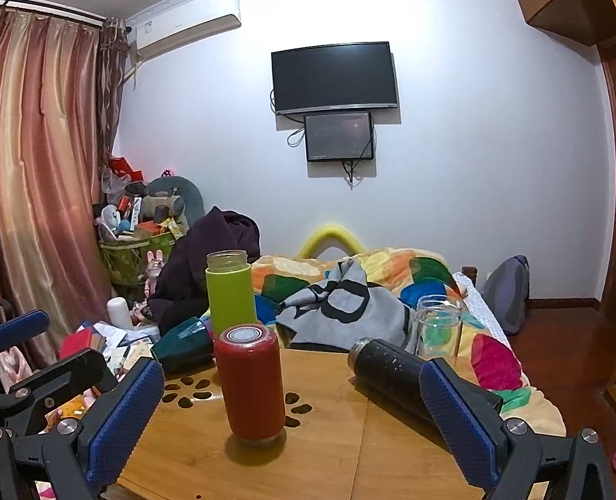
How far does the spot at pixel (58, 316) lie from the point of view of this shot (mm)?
Estimated at 1370 millimeters.
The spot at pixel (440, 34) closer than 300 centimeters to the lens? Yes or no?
yes
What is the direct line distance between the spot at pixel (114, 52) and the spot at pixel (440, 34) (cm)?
It's about 240.4 centimeters.
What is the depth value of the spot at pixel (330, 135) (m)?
Somewhere near 1.727 meters.
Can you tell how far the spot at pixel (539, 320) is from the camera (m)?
The depth is 1.640 meters.
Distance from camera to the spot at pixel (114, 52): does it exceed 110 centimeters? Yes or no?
yes
